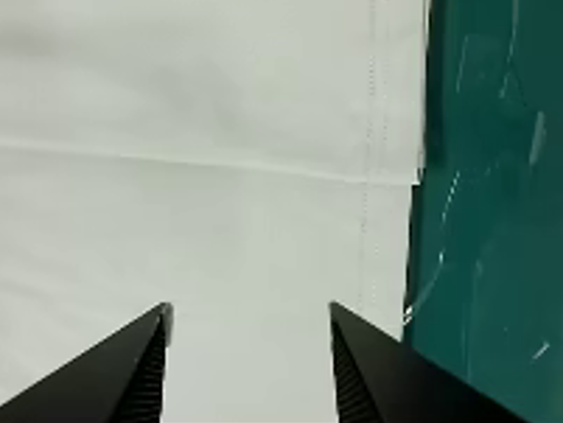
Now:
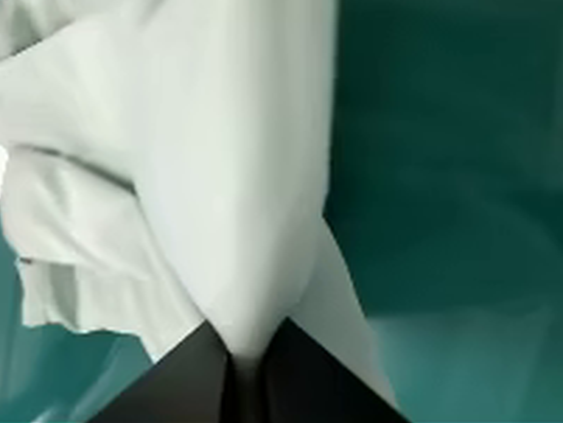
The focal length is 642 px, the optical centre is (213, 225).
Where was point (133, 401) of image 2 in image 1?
on the gripper
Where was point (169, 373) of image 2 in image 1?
on the gripper
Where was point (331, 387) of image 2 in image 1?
on the gripper
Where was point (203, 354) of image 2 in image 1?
on the gripper
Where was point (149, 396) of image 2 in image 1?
on the gripper
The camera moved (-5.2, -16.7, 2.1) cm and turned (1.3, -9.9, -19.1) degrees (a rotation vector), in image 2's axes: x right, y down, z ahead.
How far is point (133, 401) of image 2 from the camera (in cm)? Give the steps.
In image 1: it moves with the camera, so can't triangulate
Estimated depth ≈ 11.1 cm
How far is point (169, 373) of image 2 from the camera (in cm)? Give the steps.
In image 1: it moves with the camera, so can't triangulate
Estimated depth ≈ 12.1 cm
